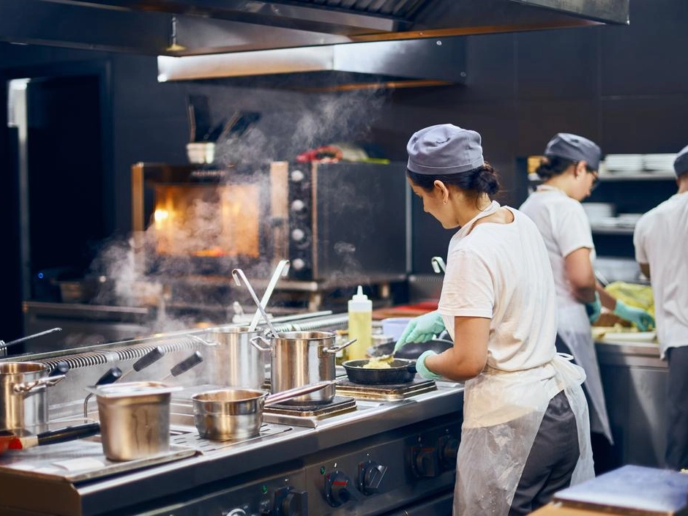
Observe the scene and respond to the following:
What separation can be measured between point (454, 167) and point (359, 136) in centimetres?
348

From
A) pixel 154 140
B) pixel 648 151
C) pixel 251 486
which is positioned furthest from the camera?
pixel 154 140

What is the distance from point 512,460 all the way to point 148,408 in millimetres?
1101

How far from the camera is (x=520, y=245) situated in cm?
277

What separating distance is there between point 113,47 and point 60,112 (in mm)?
4815

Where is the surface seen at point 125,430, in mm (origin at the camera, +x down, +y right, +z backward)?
(385, -487, -2268)

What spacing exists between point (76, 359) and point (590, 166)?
2.51 m

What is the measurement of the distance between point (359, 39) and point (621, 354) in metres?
2.15

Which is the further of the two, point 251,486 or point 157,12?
point 157,12

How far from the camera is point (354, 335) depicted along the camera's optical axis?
3.66m

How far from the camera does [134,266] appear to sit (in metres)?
6.30

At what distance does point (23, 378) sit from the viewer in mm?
2444

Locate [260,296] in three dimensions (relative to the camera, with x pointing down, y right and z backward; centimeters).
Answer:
(21, -45, -554)

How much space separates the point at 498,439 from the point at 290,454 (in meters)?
0.62

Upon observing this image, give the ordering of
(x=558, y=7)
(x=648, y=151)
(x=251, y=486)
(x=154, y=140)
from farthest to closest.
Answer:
(x=154, y=140)
(x=648, y=151)
(x=558, y=7)
(x=251, y=486)

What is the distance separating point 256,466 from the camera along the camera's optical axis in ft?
8.17

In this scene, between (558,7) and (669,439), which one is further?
(669,439)

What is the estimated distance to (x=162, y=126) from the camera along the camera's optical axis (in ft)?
23.0

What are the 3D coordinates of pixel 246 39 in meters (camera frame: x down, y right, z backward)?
(-0.75, -0.34, -3.49)

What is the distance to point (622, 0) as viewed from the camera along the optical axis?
330 cm

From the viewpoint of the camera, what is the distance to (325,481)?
8.95 feet

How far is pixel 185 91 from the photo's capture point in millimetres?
6890
